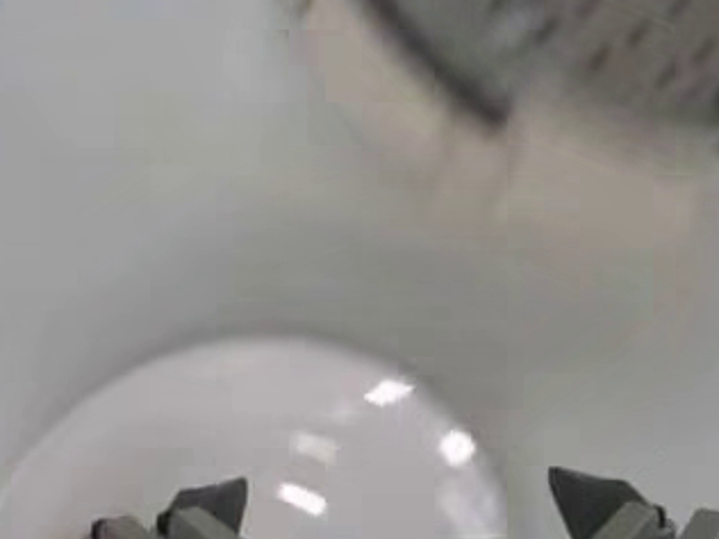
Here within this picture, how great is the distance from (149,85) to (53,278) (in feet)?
0.400

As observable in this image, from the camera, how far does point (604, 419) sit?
493 millimetres

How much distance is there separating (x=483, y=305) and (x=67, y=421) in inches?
10.03

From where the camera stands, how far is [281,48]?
0.452 m

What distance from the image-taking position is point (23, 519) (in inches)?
15.47

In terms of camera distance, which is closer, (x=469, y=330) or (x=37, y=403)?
(x=37, y=403)

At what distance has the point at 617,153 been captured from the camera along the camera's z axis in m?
0.275

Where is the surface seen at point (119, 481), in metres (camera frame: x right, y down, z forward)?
(-0.135, 0.119, 0.414)

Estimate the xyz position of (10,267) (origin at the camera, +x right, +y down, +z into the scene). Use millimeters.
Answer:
(-193, -1, 415)

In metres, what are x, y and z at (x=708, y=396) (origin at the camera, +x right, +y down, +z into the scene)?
(0.242, 0.088, 0.511)

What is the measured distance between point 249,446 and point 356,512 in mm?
77

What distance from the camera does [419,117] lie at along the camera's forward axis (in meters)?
0.369

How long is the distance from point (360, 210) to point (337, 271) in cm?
4.0

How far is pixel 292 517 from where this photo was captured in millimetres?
438

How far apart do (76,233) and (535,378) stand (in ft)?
0.965

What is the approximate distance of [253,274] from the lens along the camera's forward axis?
44.4cm

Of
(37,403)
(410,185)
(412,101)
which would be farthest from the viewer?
(410,185)

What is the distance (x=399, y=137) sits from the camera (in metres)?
0.409

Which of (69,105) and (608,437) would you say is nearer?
(69,105)

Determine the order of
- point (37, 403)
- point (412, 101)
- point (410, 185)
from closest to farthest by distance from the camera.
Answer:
point (412, 101)
point (37, 403)
point (410, 185)

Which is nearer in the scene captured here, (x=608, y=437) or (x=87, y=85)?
(x=87, y=85)

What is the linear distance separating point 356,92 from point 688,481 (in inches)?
13.63

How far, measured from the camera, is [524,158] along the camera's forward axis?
10.70 inches
